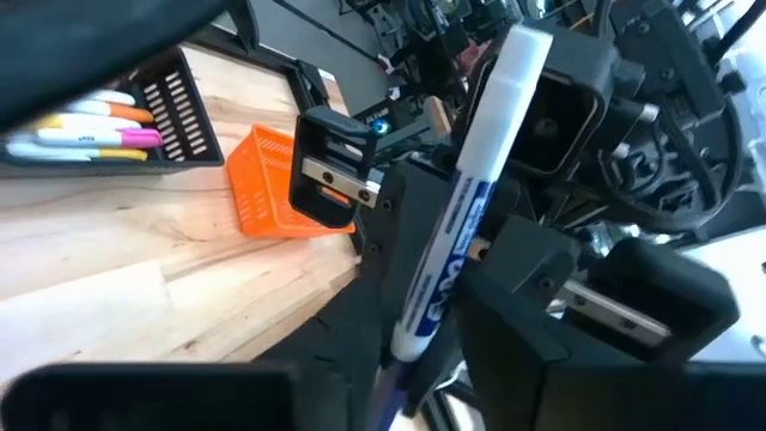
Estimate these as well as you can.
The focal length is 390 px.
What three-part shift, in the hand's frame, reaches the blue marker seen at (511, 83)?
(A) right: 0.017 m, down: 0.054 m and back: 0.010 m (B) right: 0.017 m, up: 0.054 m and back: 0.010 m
B
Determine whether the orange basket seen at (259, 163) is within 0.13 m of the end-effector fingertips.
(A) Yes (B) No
B
